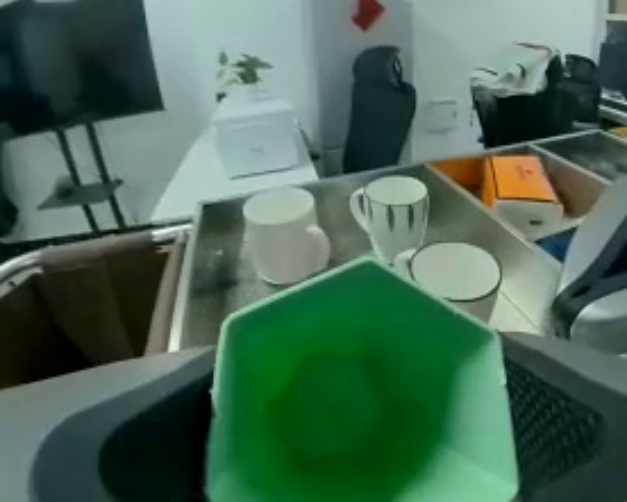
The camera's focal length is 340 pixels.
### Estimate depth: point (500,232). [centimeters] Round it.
It's 33 centimeters away.

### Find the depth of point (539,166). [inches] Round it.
Approximately 17 inches.

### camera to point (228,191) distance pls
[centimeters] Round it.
It's about 120 centimeters away.

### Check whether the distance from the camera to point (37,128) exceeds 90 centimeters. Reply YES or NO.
YES

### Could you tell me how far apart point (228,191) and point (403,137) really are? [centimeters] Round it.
The distance is about 68 centimeters.

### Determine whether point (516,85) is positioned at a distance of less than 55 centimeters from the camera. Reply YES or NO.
NO

